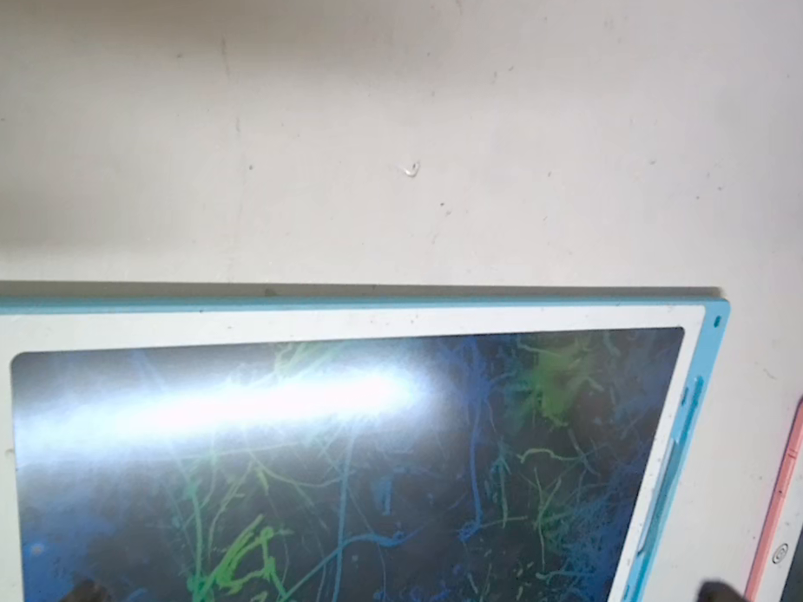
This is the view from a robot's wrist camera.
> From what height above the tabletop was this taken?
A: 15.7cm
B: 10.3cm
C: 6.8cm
A
